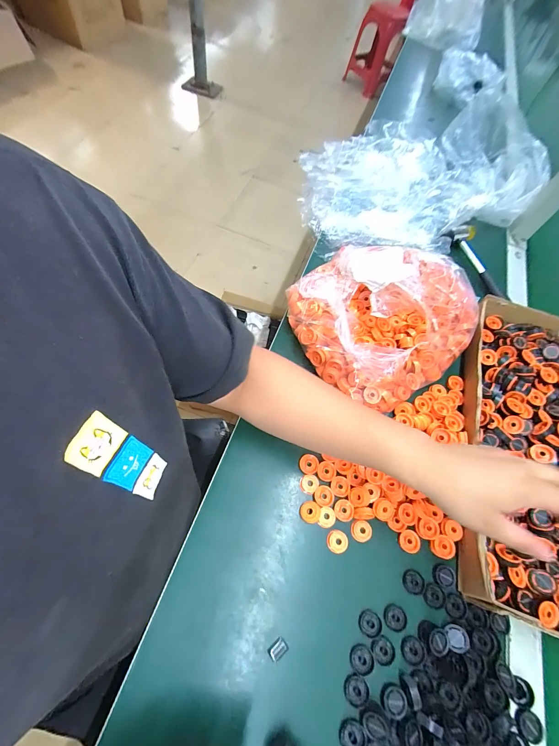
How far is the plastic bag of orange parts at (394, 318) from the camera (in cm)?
45.9
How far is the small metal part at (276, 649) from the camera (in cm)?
33.3
